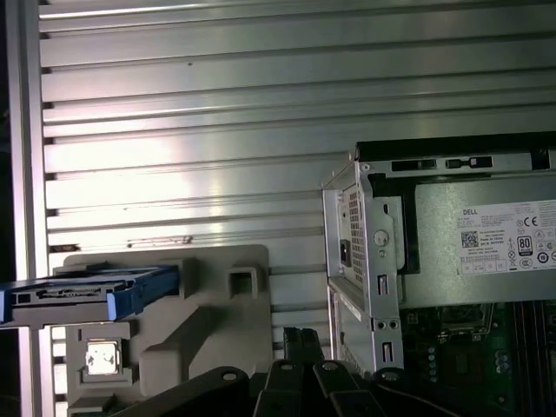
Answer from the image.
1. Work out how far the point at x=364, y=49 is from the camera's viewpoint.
38.0 cm
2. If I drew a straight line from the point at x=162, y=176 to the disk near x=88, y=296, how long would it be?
18.6 cm
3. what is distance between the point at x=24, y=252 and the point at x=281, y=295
28.4 cm
